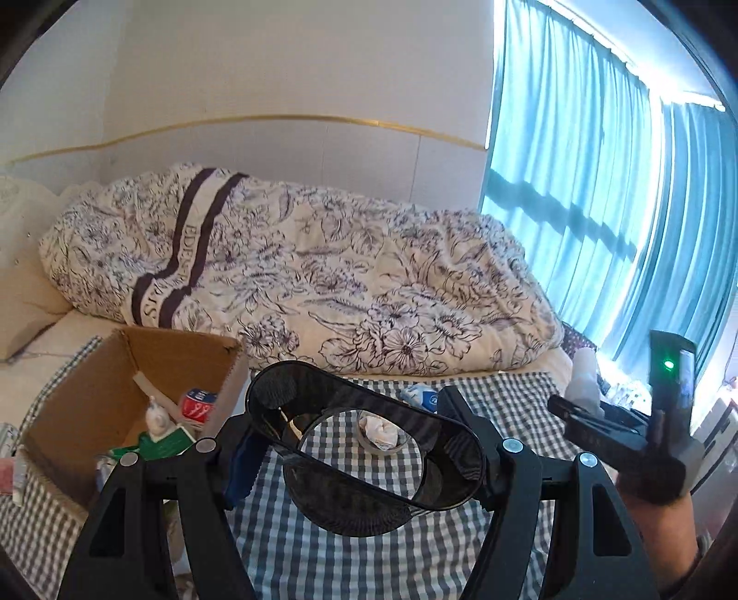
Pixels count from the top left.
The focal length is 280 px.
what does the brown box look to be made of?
cardboard
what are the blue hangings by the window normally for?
blocking light and giving privacy
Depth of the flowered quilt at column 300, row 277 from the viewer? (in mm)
651
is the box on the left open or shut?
It's open at the top.
